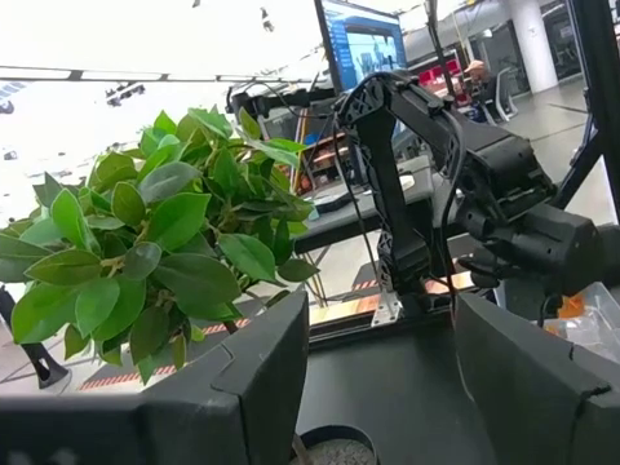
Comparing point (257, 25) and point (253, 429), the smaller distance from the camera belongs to point (253, 429).
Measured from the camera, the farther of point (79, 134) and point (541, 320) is point (79, 134).
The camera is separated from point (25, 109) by 3746 mm.
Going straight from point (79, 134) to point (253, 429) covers 4515 mm.
